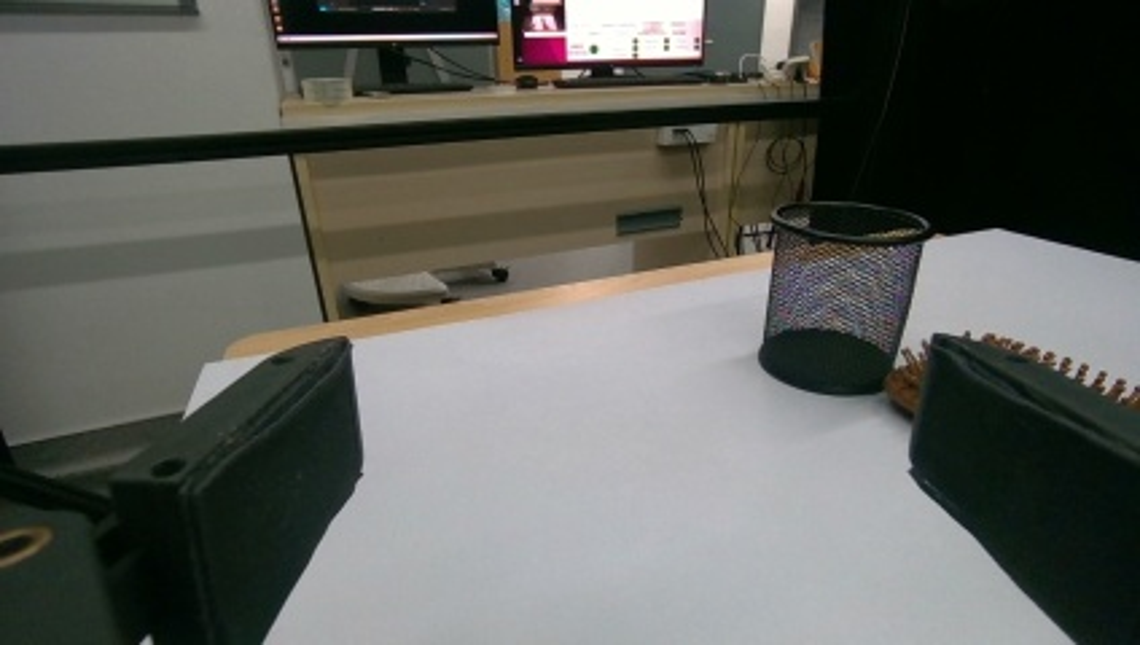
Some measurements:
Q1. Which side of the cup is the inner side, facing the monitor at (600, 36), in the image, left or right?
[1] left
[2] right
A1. 1

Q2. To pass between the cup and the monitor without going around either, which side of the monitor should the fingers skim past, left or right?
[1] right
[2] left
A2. 1

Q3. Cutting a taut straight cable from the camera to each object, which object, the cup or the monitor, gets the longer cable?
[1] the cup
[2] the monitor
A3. 2

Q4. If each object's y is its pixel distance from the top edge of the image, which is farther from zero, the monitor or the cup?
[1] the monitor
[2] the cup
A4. 2

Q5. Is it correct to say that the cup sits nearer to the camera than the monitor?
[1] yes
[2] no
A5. 1

